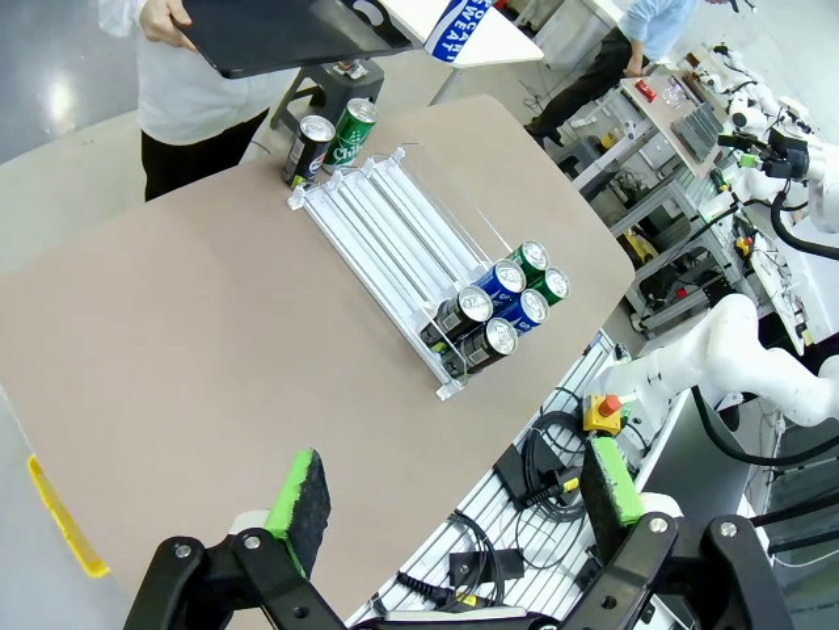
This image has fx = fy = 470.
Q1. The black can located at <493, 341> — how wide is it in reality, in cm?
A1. 5

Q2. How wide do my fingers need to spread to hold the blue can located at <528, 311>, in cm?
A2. 6

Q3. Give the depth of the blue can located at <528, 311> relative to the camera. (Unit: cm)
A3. 63

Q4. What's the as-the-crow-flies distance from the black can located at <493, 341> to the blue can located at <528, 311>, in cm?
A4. 7

